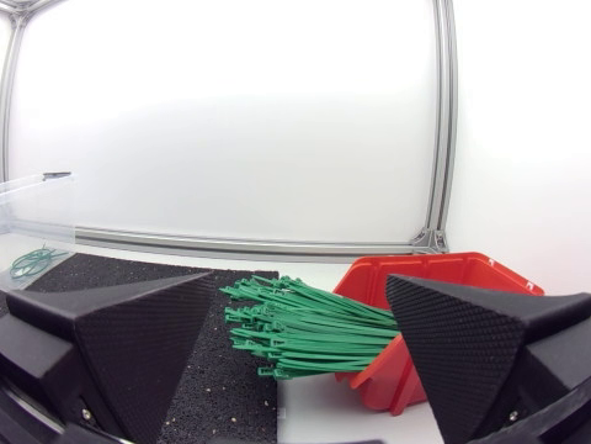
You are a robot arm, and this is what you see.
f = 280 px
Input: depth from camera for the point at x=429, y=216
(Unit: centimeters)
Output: Depth: 62.5 cm.
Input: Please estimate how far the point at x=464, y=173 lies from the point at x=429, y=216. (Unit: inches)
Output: Best guess: 5.6 in.
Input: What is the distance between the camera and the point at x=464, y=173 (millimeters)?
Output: It's 529 mm away.
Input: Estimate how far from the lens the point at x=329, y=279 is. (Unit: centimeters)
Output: Close to 53.5 cm.
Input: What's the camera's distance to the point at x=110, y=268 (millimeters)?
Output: About 462 mm from the camera.
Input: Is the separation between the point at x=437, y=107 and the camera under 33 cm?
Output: no
